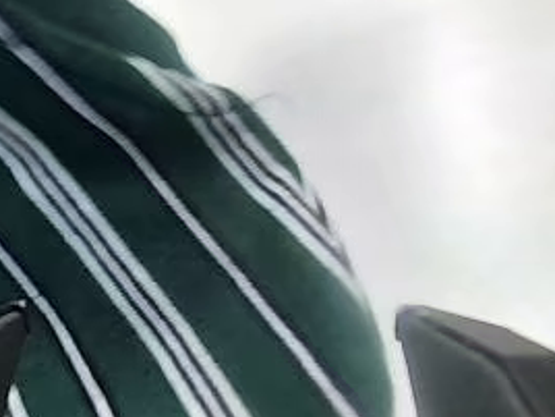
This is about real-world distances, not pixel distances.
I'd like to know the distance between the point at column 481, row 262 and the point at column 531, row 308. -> 0.019 m.
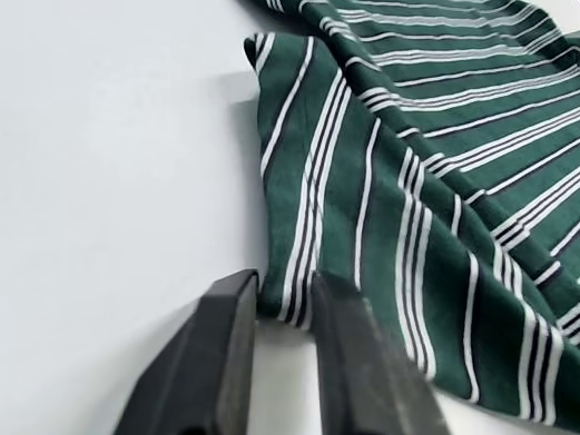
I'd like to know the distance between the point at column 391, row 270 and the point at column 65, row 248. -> 0.106 m.
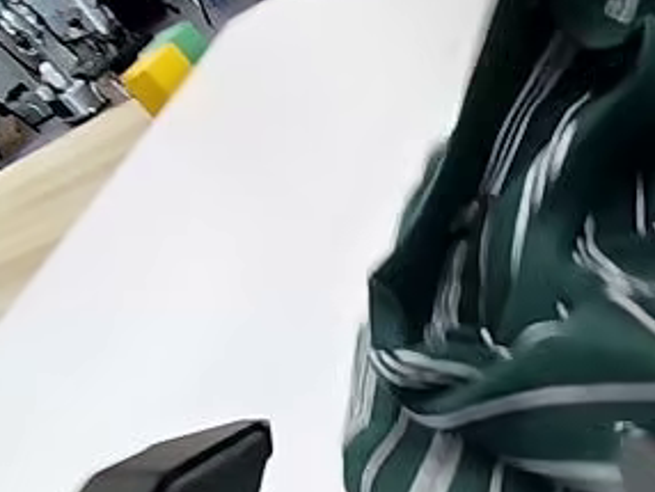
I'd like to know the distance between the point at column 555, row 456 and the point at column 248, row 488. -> 0.090 m.
